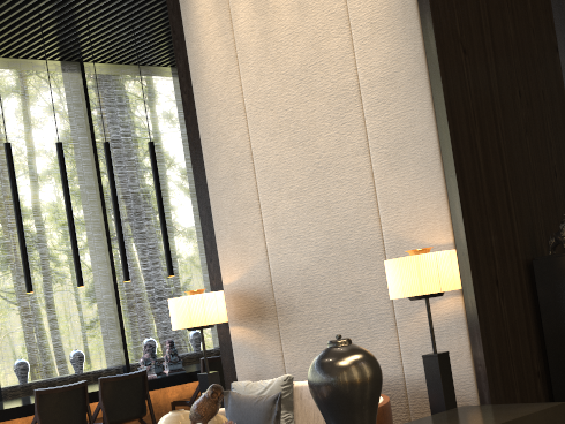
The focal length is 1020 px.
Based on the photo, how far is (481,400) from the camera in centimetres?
553

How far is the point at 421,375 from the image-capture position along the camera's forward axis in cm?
580

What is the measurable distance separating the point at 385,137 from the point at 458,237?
742 mm

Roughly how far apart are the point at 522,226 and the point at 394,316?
0.88m

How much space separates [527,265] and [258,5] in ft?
7.64

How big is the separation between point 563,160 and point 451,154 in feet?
3.64

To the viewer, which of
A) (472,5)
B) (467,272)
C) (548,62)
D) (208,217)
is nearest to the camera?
(467,272)

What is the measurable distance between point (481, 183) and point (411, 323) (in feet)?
2.85

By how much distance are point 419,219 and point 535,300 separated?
83 cm

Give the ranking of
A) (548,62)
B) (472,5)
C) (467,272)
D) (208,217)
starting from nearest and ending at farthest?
(467,272)
(472,5)
(548,62)
(208,217)

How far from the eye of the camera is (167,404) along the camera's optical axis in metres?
9.05

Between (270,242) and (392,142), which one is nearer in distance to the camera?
(392,142)

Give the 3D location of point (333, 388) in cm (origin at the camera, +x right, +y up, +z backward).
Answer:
(21, -72, -410)

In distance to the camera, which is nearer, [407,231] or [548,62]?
[407,231]

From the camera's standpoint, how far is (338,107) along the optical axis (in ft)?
20.2

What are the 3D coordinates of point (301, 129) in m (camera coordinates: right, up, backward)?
(0.11, 0.50, -6.37)

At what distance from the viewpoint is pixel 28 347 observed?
9572mm

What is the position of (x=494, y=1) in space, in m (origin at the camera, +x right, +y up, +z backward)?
(1.21, 1.20, -6.10)

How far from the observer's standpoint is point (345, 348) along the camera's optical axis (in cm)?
418

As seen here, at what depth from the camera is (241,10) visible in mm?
6701

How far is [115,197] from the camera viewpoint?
9.08m

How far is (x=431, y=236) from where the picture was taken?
5721 millimetres

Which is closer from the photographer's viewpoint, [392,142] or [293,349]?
[392,142]
